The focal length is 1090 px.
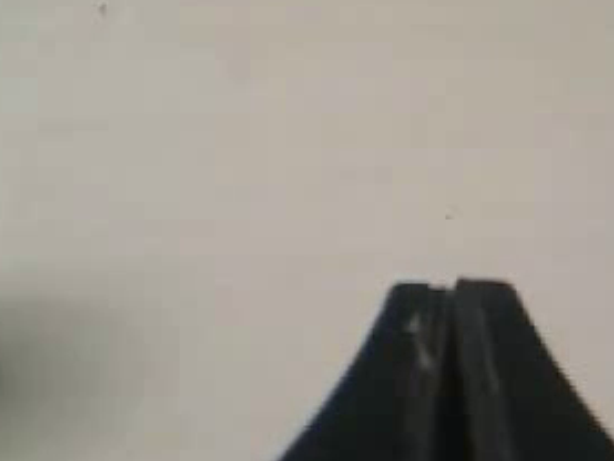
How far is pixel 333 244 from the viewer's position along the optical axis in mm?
397

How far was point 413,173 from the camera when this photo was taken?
0.425 m

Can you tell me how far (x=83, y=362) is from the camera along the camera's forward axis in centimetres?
36.4

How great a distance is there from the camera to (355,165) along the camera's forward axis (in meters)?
0.431

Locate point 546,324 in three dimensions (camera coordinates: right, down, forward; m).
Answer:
(0.079, 0.032, 0.363)

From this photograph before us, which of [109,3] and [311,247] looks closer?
[311,247]

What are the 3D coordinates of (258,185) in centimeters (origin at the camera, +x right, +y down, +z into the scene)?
(-1.8, -1.7, 42.4)

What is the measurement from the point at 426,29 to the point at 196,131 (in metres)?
0.125

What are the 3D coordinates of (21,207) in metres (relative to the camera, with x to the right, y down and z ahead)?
(-0.103, -0.010, 0.421)

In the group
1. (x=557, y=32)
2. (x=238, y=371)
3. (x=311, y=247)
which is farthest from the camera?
(x=557, y=32)

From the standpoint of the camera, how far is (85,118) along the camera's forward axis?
18.14 inches

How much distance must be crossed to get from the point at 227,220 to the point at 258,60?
0.348 ft

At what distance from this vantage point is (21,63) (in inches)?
19.42

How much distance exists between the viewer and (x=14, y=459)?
33.9 centimetres

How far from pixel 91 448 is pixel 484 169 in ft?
0.577

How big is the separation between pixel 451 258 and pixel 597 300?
0.175 feet

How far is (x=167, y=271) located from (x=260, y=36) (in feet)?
0.505

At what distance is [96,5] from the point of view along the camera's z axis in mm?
529

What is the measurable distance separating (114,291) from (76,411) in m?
0.049

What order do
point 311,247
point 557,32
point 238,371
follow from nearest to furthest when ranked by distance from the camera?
point 238,371 → point 311,247 → point 557,32

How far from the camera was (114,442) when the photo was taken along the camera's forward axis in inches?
13.43
